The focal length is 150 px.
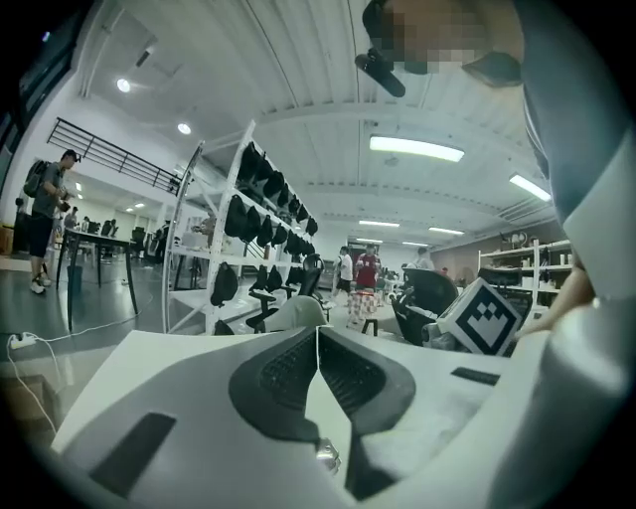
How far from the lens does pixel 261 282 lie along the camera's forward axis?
1.20 m

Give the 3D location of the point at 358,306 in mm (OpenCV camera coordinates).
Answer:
(699, 902, 2426)

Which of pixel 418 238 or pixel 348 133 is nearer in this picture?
pixel 348 133

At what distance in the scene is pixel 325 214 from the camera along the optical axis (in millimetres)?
4873

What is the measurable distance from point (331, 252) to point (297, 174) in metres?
2.83

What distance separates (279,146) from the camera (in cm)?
221.4

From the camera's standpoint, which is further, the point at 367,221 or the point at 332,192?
the point at 367,221

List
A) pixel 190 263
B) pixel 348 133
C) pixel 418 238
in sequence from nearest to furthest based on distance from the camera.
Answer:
pixel 348 133 < pixel 190 263 < pixel 418 238

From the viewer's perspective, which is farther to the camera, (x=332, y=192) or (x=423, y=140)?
(x=332, y=192)

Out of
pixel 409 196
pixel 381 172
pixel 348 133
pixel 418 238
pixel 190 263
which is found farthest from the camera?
pixel 418 238

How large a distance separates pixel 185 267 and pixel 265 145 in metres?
3.98

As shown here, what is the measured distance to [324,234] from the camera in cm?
517.7

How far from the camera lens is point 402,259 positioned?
203.55 inches

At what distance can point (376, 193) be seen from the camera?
124.46 inches

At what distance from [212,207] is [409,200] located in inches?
156.89

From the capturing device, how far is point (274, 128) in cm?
181.7

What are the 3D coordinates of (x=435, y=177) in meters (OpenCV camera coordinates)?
(2.288, -1.473, 2.274)

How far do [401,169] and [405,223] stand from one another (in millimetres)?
2569

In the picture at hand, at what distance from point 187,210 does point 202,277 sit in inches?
164.57

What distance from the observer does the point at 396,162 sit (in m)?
1.72

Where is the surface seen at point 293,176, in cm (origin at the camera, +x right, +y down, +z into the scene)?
(-53.0, -175.5, 317.4)

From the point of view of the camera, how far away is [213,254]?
0.76 meters

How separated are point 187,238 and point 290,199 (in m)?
2.06
